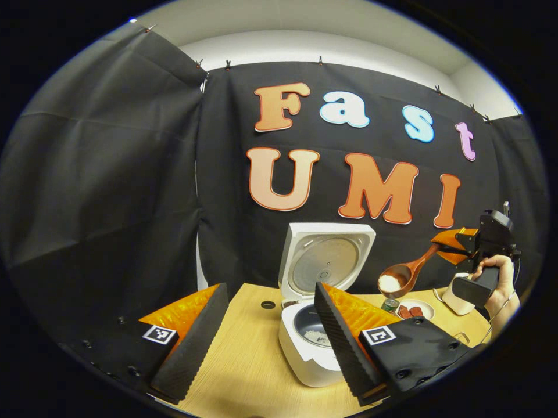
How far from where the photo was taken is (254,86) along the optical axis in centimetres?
78.5

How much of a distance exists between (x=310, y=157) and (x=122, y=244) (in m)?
0.846

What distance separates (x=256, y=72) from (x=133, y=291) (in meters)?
1.347

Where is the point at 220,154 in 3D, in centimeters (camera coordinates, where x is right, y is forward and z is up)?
(-29.1, 86.7, 31.6)

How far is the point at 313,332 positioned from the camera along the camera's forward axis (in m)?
0.425

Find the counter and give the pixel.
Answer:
(248,371)

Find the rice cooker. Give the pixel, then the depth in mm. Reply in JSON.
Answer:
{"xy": [313, 343], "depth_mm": 291}

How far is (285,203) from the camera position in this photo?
83.3 cm

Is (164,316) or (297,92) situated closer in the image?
(164,316)

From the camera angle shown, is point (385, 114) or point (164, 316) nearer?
point (164, 316)

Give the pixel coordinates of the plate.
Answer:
(428,310)

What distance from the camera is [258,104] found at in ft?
2.605

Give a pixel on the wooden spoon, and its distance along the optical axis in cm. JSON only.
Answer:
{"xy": [406, 274], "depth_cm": 26.9}

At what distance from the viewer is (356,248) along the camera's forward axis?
1.434 feet

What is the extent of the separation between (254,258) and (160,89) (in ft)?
3.437

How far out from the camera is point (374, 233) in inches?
16.68

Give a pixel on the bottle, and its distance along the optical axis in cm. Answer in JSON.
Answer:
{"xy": [390, 303], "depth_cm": 45.9}

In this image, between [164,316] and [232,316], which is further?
[232,316]

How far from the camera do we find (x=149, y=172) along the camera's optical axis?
58.1 cm

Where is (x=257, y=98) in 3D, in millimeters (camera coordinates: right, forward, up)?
(-100, 790, 643)

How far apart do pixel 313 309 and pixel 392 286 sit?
0.251 meters

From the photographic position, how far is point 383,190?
0.728 meters
